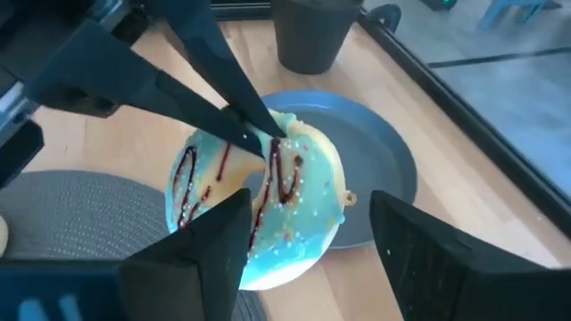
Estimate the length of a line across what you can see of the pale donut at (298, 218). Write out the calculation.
Physical size ≈ 7.5 cm
Edge pixels: (190, 137), (327, 247)
Size in the image = √((327 − 190)² + (247 − 137)²) = 176 px
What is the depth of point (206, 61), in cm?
10.4
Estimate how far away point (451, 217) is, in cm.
27.5
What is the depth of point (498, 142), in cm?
33.1
